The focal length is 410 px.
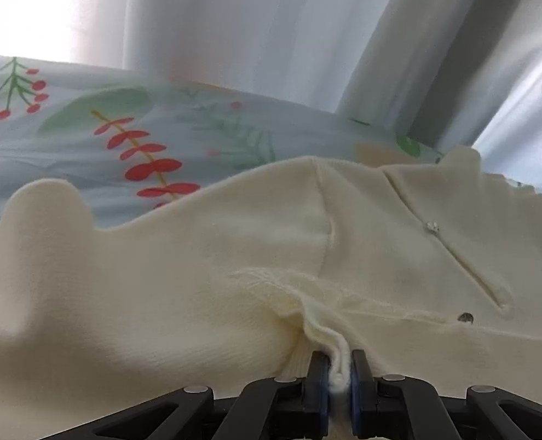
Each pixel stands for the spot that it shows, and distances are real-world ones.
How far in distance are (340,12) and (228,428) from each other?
303 mm

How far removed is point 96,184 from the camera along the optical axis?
0.22 meters

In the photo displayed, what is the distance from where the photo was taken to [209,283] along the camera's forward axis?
0.17m

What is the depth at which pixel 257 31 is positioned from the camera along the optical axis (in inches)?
12.28

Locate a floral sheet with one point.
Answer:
(59,129)

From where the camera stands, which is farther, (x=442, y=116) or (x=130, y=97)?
(x=442, y=116)

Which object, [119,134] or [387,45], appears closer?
[119,134]

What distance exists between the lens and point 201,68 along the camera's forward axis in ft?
1.08

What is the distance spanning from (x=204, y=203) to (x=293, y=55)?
0.18 meters

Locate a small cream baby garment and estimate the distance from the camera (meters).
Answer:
(158, 277), 0.171 meters

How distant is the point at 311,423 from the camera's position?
89mm

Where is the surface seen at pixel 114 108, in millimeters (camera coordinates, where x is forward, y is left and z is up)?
(268, 111, 79)

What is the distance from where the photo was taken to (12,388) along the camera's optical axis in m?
0.12

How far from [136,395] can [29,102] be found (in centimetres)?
23.6

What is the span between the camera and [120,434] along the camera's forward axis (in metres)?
0.07

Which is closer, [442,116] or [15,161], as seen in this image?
[15,161]

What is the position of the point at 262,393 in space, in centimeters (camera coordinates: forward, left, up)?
(9.1, 0.3, -4.1)

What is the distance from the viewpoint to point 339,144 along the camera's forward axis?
29.3 cm

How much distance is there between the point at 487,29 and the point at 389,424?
31.9 centimetres
